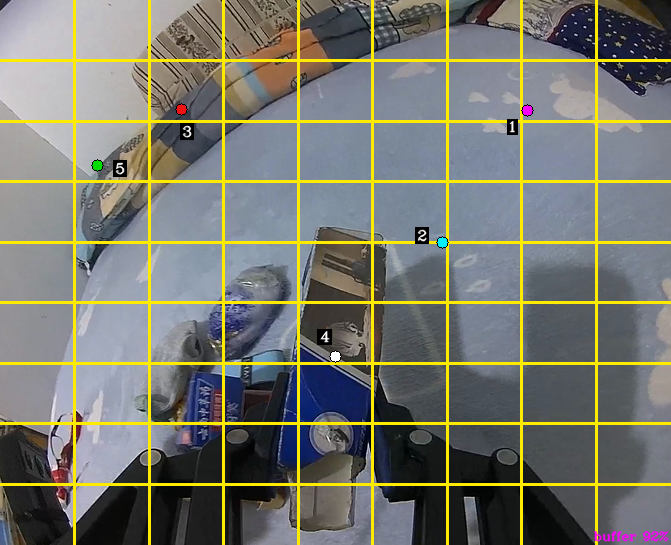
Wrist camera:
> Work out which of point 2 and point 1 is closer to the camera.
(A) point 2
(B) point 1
A
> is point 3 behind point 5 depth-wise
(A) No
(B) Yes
A
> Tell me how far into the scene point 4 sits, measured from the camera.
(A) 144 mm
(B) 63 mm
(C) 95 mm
C
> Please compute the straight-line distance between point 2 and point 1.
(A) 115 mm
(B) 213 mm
B
